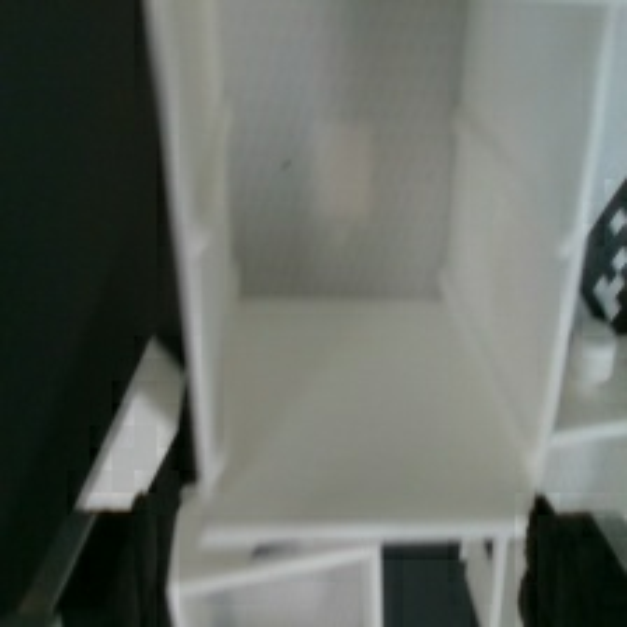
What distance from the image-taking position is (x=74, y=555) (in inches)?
2.94

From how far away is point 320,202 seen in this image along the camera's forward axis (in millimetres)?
216

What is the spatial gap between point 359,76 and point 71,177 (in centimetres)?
13.6

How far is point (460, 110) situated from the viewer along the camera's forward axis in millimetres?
209

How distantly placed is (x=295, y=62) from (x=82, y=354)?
139mm

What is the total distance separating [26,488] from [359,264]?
200 mm

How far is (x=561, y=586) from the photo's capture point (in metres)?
0.078

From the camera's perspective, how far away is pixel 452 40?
20.1 centimetres

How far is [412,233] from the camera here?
223 millimetres

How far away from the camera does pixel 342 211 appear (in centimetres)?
21.8

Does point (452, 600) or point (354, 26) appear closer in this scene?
point (354, 26)

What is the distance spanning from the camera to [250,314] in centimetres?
21.7

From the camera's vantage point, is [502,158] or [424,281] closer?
[502,158]

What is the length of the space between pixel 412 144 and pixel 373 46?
0.107ft

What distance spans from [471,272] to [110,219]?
172 millimetres

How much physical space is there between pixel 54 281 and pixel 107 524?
0.170m

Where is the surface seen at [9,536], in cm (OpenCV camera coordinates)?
(-18.0, 7.5, 25.8)

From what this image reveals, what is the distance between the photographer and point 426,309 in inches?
8.79

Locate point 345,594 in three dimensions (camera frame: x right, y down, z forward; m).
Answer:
(0.018, 0.104, 0.286)

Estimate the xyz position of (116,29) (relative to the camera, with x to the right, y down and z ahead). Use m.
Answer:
(-0.087, -0.068, 0.191)

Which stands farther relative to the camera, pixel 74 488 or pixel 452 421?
pixel 74 488

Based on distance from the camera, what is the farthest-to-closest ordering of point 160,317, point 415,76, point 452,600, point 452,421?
point 452,600 > point 160,317 > point 415,76 > point 452,421

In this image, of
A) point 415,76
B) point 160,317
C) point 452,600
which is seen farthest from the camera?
point 452,600
